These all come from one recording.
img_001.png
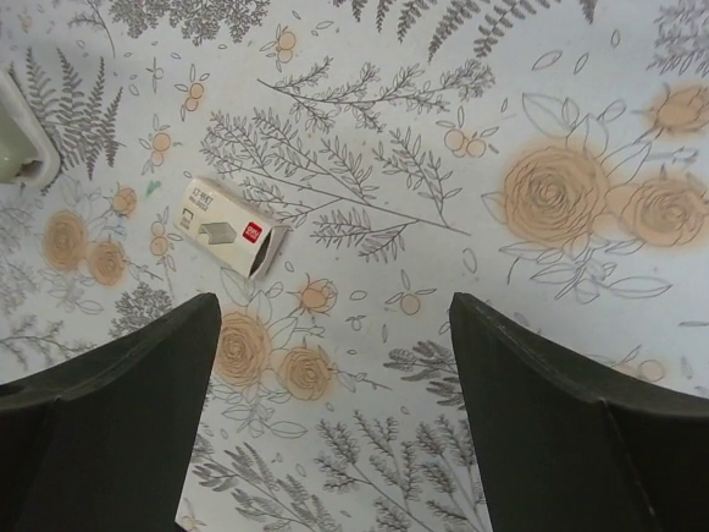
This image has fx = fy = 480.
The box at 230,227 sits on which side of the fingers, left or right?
The box at 230,227? left.

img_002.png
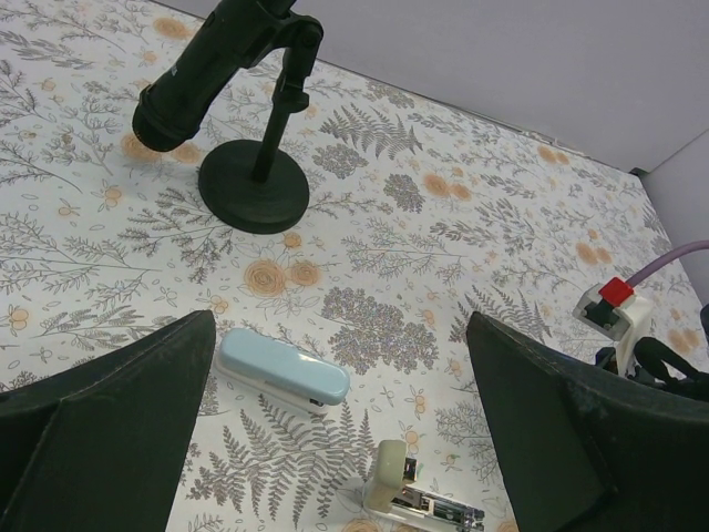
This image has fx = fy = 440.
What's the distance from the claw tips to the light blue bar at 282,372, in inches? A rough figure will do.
I estimate 8 in.

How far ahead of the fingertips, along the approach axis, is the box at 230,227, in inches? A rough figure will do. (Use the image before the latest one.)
3 in more.

